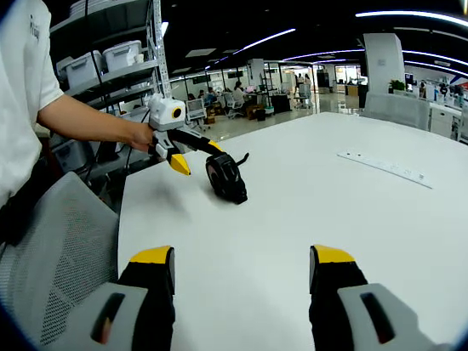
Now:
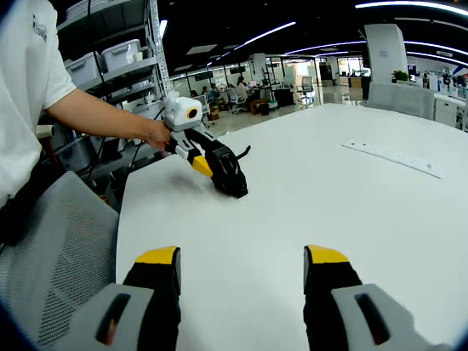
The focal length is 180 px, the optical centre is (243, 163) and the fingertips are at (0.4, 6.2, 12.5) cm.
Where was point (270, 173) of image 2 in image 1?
[268, 181]
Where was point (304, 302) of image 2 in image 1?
[310, 301]
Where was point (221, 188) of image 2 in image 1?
[221, 194]
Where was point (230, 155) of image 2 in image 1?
[231, 162]
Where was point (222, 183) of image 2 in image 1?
[222, 190]
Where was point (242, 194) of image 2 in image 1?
[242, 201]
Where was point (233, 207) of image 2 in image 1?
[232, 213]
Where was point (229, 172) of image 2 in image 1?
[229, 179]
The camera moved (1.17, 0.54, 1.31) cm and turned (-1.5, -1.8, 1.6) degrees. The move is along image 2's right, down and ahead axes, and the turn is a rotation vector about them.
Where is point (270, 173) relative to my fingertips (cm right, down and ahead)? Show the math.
Match in image 1: (268, 181)
Lens distortion: small
With the camera's turn undone = (268, 181) rotated by (1.5, 1.8, -1.6) degrees = (274, 176)
Shift in x = 274 - 270 = 4 px, too small to triangulate
Estimated depth ≈ 38.1 cm
Right of the camera ≈ 5.7 cm
Down from the camera ≈ 2.3 cm
Offset = (right, down, depth) - fingertips = (5.7, 2.3, 38.1) - (0.4, 6.2, 12.5) = (5.3, -3.9, 25.6) cm
If I closed now, would that point be between the fingertips? no
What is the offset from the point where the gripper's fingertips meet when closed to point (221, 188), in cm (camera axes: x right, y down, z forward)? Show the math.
Match in image 1: (221, 194)
Lens distortion: small
With the camera's turn undone = (221, 194) rotated by (1.5, 1.8, -1.6) degrees = (228, 190)
Shift in x = 228 - 221 = 7 px, too small to triangulate
Estimated depth ≈ 35.1 cm
Right of the camera ≈ -4.2 cm
Down from the camera ≈ 5.0 cm
Offset = (right, down, depth) - fingertips = (-4.2, 5.0, 35.1) - (0.4, 6.2, 12.5) = (-4.6, -1.2, 22.6) cm
If I closed now, would that point be between the fingertips? no
